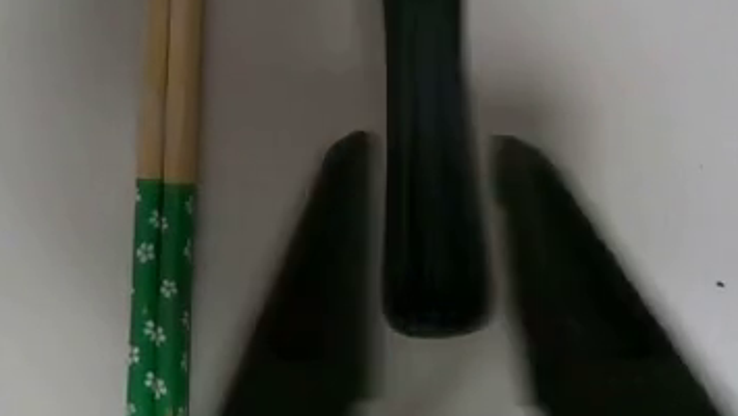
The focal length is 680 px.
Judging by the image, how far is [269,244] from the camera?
0.178 m

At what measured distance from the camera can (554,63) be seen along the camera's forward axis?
17.0cm

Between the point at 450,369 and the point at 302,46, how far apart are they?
91mm

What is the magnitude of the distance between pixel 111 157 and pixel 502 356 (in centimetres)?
11.3

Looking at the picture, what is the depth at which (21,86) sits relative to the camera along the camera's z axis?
0.181 metres

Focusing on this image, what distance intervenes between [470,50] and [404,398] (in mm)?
89

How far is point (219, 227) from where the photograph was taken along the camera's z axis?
178 millimetres

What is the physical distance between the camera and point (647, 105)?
0.170 m

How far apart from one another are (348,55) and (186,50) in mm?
42

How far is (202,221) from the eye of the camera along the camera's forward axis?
0.583 feet

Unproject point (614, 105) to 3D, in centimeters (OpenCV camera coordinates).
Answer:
(6.2, -2.6, 17.0)

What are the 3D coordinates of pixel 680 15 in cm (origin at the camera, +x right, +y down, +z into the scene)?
(8.0, -4.9, 16.8)

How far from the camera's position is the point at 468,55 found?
17.1 centimetres

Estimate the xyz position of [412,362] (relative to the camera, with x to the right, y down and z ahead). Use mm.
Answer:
(11, 38, 171)

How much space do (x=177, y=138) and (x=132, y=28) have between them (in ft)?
0.116

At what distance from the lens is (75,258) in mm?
180

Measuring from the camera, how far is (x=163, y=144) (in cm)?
17.5

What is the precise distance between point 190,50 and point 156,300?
0.211ft
